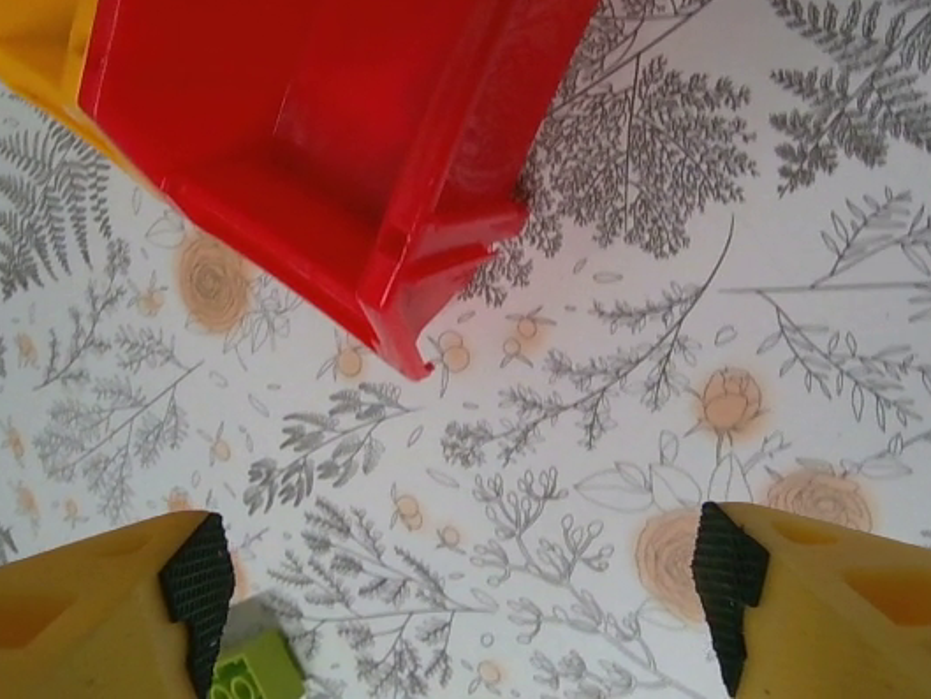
Prompt: Which side of the gripper jaws is the glossy red bin seen at <326, 48> on in the image, right or left?
Response: Left.

Prompt: Would going 0.1 meters forward leave the gripper's fingertips short of the glossy red bin seen at <326, 48>?
Response: Yep.

